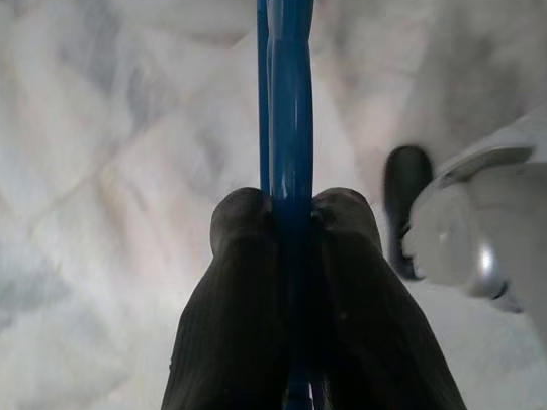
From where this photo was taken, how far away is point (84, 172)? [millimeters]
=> Roughly 666mm from the viewpoint.
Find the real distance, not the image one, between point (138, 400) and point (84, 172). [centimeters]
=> roughly 41.4cm
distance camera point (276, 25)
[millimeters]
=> Maybe 83mm.
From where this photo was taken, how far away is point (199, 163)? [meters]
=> Approximately 0.635m.
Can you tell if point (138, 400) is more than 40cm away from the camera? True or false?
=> True.
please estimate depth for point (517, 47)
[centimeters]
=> About 53.4cm from the camera.
